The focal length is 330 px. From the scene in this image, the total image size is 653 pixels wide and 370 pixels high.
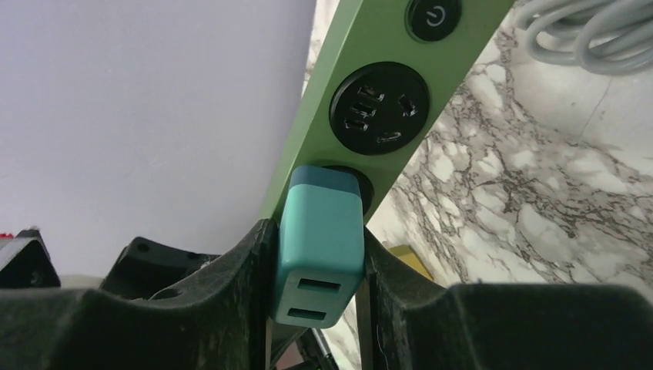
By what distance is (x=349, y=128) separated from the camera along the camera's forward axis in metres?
0.113

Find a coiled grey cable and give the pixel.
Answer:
[593,35]

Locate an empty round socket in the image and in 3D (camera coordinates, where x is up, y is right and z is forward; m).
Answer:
[377, 108], at (0.026, 0.016, 0.109)

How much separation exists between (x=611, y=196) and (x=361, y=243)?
6.01 inches

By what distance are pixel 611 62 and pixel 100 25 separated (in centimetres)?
48.9

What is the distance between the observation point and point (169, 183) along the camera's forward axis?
1.782ft

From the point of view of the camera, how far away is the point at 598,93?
173 millimetres

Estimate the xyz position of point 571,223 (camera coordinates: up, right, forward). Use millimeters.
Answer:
(-21, 141, 191)

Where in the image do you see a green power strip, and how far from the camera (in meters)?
(373, 35), 0.096 meters

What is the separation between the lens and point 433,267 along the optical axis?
294mm

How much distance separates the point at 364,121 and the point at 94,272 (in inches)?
25.64

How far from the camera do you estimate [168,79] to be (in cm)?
45.6

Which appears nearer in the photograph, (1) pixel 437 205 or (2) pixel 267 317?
(2) pixel 267 317

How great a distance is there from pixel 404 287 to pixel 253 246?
0.180 feet

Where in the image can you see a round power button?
[433,11]

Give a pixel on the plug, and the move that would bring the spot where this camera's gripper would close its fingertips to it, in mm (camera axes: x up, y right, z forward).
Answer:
[319, 239], offset (2, 3, -44)

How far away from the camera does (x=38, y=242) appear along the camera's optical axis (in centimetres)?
18.4

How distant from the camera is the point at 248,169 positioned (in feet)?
1.934

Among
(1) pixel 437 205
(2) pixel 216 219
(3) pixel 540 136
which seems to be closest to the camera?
(3) pixel 540 136

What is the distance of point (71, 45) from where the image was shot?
39.3 centimetres

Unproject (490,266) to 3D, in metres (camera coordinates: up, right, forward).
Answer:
(-0.058, 0.119, 0.242)

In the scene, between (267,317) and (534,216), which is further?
(534,216)
